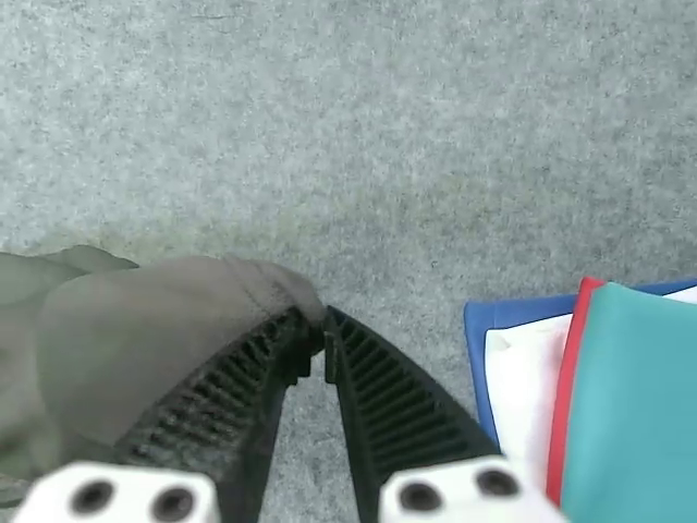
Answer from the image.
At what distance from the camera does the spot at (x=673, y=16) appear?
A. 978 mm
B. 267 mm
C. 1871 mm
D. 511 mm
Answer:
B.
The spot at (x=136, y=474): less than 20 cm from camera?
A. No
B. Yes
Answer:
B.
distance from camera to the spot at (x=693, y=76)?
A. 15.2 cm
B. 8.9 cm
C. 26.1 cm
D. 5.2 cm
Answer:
C.
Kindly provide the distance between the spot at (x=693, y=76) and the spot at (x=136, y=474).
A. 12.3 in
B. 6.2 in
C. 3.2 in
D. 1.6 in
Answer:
A.
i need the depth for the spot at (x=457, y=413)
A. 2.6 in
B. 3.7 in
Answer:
B.
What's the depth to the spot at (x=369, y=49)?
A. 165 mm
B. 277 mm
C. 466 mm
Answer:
B.
